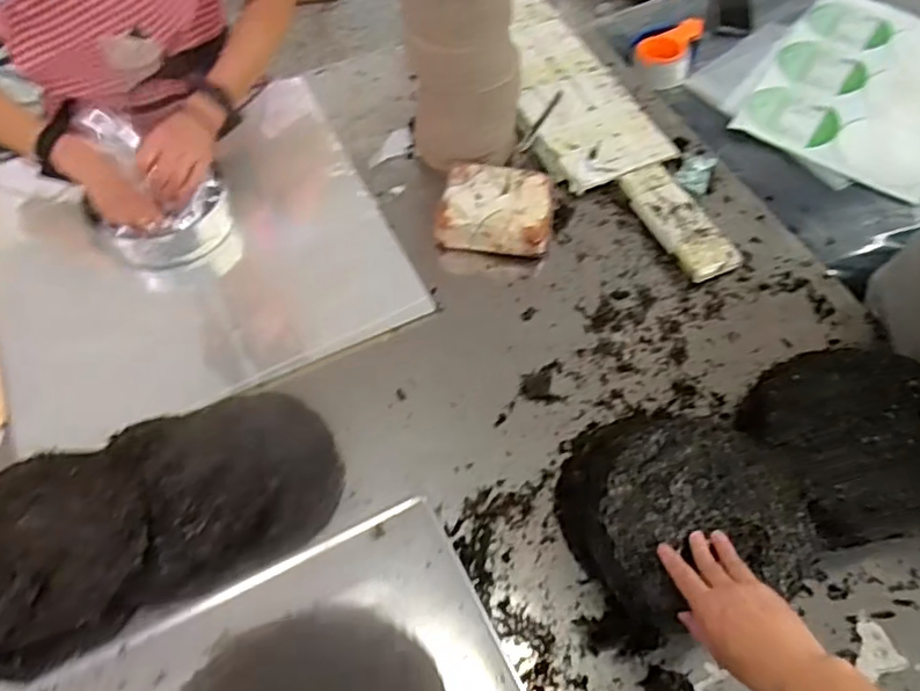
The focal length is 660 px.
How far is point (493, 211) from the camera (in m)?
0.890
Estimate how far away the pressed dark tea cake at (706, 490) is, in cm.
67.6
